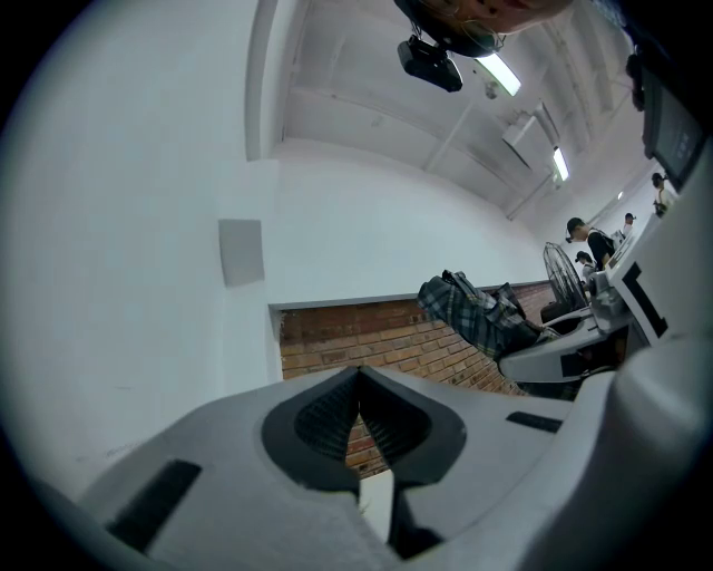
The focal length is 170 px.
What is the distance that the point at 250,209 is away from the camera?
51.6 cm

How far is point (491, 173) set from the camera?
2024 mm

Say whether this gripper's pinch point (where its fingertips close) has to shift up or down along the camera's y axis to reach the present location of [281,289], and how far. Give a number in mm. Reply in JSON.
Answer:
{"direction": "up", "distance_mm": 34}

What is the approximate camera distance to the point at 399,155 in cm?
171.6

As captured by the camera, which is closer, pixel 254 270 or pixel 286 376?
pixel 254 270

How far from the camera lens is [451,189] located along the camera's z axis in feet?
6.37

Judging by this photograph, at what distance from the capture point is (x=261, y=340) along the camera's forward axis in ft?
1.59

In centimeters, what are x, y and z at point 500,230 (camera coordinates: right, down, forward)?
(210.2, -79.5, 194.9)

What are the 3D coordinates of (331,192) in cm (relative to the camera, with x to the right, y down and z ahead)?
(-17.2, -61.5, 102.9)

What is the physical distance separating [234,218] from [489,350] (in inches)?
27.70

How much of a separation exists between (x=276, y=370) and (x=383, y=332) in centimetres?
53.6

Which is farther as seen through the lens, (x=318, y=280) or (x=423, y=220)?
(x=423, y=220)

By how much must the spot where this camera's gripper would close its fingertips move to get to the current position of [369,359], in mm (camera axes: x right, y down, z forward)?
(50, 307, 651)

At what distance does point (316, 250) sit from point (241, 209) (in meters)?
0.37

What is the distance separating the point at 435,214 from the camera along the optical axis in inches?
52.84

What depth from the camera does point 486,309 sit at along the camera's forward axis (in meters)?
0.14

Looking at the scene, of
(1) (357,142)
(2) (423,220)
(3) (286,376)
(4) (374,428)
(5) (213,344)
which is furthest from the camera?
(1) (357,142)

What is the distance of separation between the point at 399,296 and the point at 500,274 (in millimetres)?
1241

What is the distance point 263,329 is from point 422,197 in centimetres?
163.8

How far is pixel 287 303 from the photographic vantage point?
629 millimetres

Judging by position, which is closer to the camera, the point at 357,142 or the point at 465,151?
the point at 357,142

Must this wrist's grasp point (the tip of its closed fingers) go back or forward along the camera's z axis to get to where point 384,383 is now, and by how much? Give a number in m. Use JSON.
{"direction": "back", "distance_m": 0.027}

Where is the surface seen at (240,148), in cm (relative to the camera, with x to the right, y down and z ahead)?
(-53.1, -61.6, 54.1)

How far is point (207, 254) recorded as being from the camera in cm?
39.7

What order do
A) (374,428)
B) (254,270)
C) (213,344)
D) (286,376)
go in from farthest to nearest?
1. (286,376)
2. (254,270)
3. (213,344)
4. (374,428)

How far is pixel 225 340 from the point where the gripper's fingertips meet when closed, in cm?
55.5

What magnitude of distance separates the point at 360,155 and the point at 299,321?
5.689 ft
